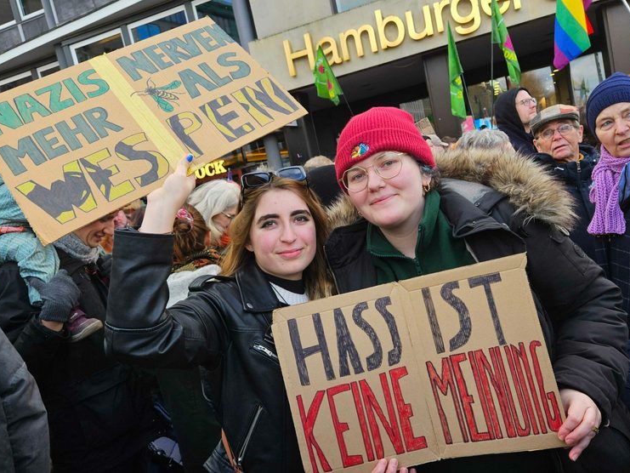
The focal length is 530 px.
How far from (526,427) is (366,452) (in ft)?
1.46

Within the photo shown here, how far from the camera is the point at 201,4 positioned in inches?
523

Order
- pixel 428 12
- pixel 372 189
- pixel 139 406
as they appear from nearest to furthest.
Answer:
pixel 372 189 → pixel 139 406 → pixel 428 12

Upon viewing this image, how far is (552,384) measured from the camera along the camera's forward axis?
1.44 m

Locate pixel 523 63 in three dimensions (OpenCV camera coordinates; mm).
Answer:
(5709, -4741, 14481)

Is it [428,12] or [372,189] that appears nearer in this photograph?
[372,189]

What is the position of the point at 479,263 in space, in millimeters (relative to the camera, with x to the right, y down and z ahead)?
(471, 77, 1515)

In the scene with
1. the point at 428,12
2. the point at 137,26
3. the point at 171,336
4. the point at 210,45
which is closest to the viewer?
the point at 171,336

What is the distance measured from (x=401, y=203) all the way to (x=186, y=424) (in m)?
1.63

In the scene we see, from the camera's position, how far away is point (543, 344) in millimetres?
1449

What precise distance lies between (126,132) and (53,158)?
237 millimetres

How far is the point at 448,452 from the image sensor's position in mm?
1458

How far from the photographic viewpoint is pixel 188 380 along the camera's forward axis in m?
2.56

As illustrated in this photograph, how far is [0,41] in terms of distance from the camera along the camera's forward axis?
15399 millimetres

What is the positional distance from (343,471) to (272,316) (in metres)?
0.48

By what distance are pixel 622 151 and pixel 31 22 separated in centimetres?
1671

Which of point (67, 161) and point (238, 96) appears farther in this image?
point (238, 96)

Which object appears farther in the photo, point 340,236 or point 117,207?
point 340,236

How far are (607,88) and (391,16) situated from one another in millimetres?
9796

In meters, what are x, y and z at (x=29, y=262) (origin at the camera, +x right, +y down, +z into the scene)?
(-1.40, 0.13, 2.59)

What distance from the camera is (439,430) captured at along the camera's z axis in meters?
1.47

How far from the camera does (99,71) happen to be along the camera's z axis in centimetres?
189

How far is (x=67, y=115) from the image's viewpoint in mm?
1759
